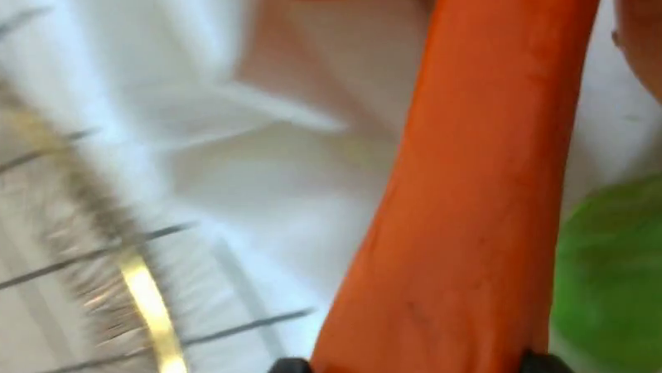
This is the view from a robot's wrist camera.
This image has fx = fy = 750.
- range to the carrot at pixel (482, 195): 109 mm.
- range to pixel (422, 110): 117 mm.
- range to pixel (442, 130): 114 mm.
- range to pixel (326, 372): 105 mm.
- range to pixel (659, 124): 171 mm.
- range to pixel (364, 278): 110 mm.
